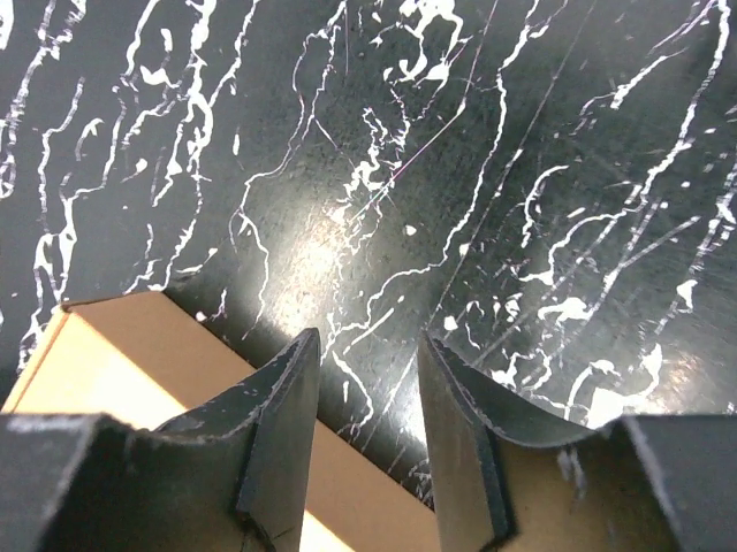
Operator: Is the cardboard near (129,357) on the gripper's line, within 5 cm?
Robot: Nope
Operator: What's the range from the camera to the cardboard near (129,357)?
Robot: Around 19.1 cm
